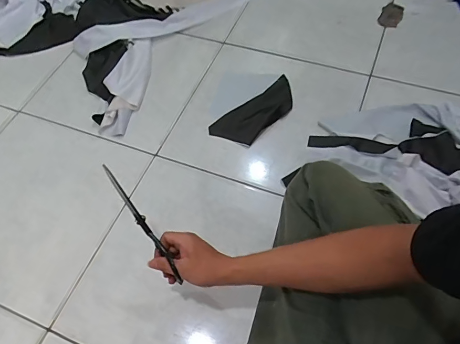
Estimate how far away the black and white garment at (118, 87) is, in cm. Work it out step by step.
Opposite edges: (117, 40), (117, 136)
Real span ≈ 24.6 cm
Span in the image = 136 - 40 = 96 px
Focal length ≈ 370 px
Distance = focal length × real span / span in the image = 370 × 24.6 / 96 = 94.8 cm
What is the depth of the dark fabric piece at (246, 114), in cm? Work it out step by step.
Opposite edges: (209, 135), (288, 81)
Real span ≈ 22.5 cm
Span in the image = √((288 - 209)² + (135 - 81)²) = 96 px
Distance = focal length × real span / span in the image = 370 × 22.5 / 96 = 86.7 cm
